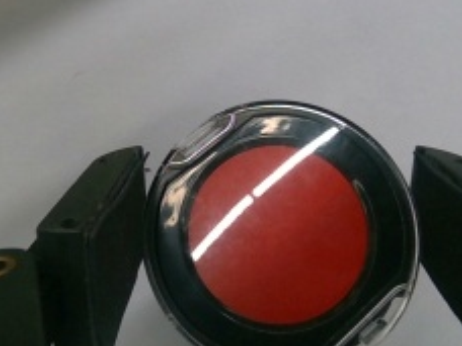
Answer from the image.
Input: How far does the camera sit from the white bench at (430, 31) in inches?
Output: 8.2
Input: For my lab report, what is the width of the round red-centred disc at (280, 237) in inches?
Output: 1.3
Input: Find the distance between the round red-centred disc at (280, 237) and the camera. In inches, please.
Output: 3.3
